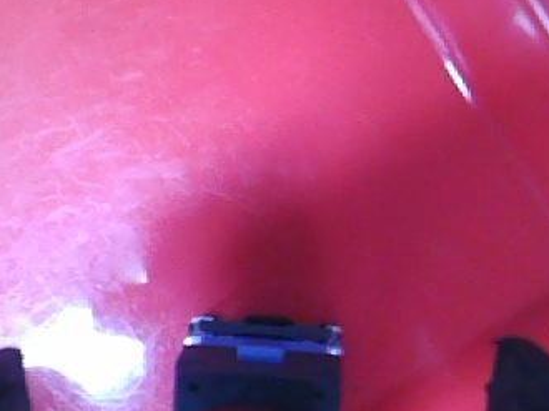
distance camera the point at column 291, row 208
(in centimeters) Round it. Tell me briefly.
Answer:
Roughly 17 centimetres.
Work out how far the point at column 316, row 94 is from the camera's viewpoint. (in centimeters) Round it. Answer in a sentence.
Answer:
That's 17 centimetres.
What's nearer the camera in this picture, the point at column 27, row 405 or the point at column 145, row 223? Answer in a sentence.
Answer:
Pretty sure it's the point at column 27, row 405.
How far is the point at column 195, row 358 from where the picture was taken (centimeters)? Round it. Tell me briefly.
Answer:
Looks like 14 centimetres.
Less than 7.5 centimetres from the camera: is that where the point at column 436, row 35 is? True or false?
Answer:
False
